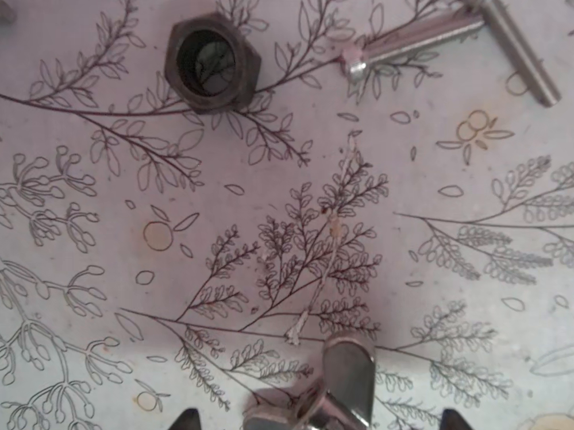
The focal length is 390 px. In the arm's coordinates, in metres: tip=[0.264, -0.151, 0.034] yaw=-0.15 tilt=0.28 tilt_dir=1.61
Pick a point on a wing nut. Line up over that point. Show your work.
Wing nut: at (309, 414)
Spot straight below the gripper: (329, 364)
Error right in the image ≈ -0.006 m
Error up in the image ≈ -0.015 m
Image right, in the arm's axes = (cos(yaw), sin(yaw)) = (cos(-0.15), sin(-0.15)) = (0.989, -0.149)
Image up, in the arm's axes = (-sin(yaw), cos(yaw)) = (0.149, 0.989)
Move = error right × image right + error up × image up = -0.006 × (0.989, -0.149) + (-0.015) × (0.149, 0.989) = (-0.008, -0.014) m
Target = tip + move = (0.264, -0.151) + (-0.008, -0.014) = (0.256, -0.165) m
Distance to move = √((-0.008)² + (-0.014)²) = 0.016 m
Lined up before the move (within 0.02 m)? 0.016 < 0.02, so yes
